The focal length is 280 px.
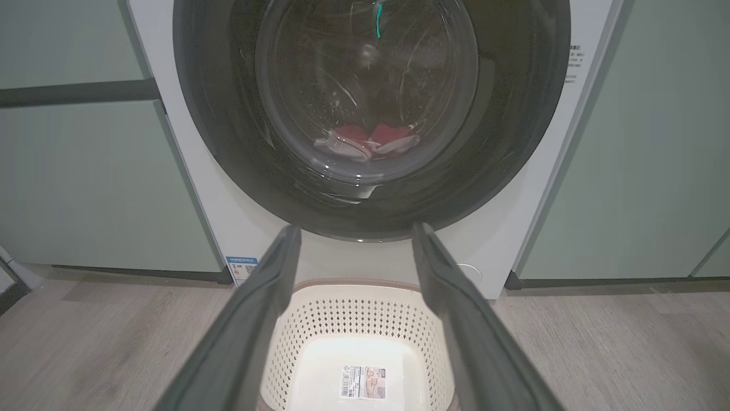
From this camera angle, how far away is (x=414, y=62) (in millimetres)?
420

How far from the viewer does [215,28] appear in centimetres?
32.4

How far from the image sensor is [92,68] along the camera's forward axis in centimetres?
40.0

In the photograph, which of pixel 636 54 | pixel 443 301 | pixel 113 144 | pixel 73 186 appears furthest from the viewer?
pixel 73 186

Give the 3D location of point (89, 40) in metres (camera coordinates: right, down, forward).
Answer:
(-0.400, -0.256, 0.378)

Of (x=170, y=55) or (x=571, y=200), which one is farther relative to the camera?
(x=571, y=200)

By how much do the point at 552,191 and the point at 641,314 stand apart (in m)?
0.470

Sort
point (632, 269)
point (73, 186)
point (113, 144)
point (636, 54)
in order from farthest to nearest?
1. point (632, 269)
2. point (73, 186)
3. point (113, 144)
4. point (636, 54)

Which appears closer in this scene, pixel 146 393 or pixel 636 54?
pixel 636 54

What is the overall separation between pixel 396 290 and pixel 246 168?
0.341m

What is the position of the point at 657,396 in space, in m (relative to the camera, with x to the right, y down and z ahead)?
(0.565, 0.348, 0.497)

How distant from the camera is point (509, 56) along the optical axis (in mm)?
335

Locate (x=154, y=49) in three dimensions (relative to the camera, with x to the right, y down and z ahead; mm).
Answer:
(-292, -233, 374)

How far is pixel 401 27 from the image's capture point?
0.384 meters

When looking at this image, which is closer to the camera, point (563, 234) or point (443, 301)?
point (443, 301)

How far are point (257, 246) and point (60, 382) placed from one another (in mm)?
497

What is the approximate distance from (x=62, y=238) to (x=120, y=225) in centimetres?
18.6

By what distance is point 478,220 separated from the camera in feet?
1.685

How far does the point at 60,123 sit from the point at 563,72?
2.545 ft

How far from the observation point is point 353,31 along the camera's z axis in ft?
1.306

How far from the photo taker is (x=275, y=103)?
432 mm

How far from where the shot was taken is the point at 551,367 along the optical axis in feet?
1.812

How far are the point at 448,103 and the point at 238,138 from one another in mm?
321
